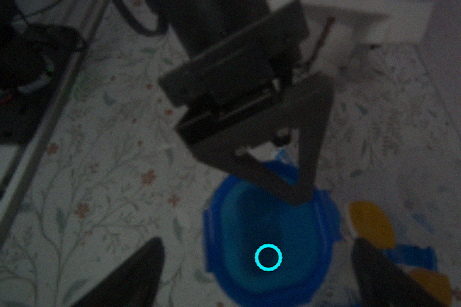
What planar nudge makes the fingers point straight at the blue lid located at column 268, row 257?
The end effector points straight at the blue lid located at column 268, row 257 after shifting 0.6 cm to the right and 3.4 cm down.
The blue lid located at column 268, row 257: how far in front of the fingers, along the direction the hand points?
For the fingertips to be even with the blue lid located at column 268, row 257, the arm must advance 1.9 cm.
